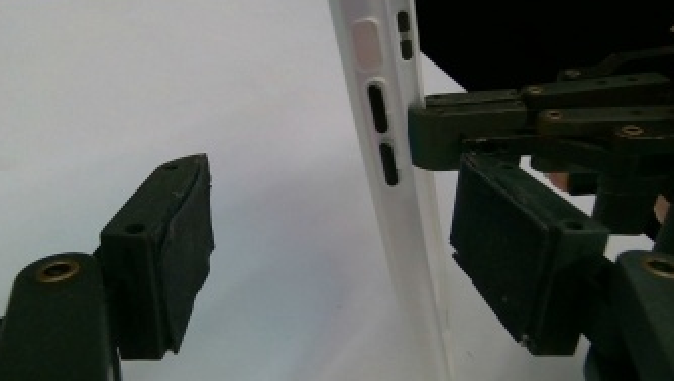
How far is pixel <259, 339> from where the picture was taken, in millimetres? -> Roughly 213 millimetres from the viewpoint.
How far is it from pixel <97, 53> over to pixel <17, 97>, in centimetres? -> About 7 centimetres, straight-line.
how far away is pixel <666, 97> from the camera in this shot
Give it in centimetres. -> I'd say 18 centimetres.
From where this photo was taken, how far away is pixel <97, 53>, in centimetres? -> Its depth is about 28 centimetres.
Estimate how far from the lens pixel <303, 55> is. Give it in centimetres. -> About 39 centimetres from the camera.
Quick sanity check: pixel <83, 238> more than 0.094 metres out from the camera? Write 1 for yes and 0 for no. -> 1
